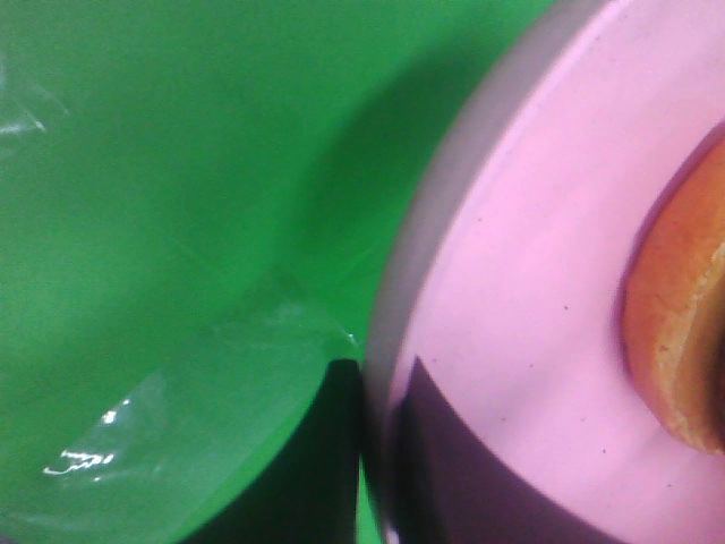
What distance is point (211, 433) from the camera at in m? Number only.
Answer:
0.221
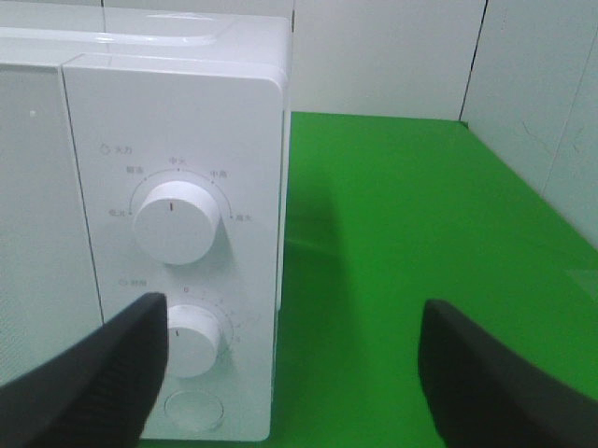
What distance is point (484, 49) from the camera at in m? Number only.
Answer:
0.825
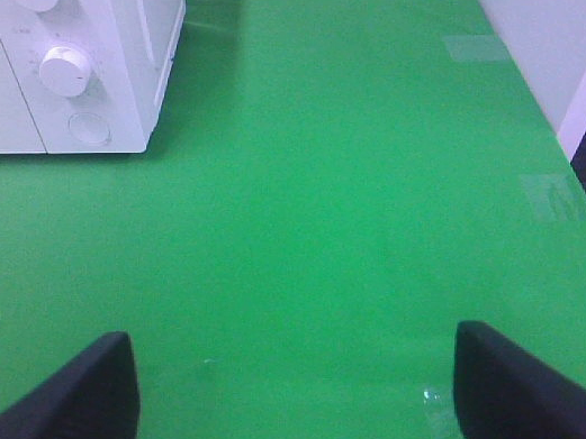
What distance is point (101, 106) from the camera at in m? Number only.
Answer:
0.476
